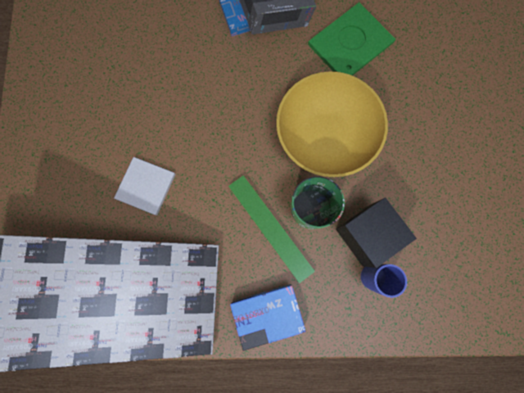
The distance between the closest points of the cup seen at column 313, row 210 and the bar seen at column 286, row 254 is 2 cm.
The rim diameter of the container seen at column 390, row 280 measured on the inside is 3 cm.
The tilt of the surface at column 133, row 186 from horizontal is 0 degrees.
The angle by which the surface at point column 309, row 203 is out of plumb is 90 degrees.
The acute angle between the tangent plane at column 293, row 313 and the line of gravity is 90 degrees.
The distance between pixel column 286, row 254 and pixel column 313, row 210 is 6 cm.
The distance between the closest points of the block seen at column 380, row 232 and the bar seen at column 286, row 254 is 5 cm.
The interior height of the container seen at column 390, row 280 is 6 cm.
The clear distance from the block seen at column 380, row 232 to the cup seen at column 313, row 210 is 1 cm.
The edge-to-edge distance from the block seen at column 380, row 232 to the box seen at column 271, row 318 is 8 cm.
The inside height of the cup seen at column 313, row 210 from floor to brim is 6 cm.
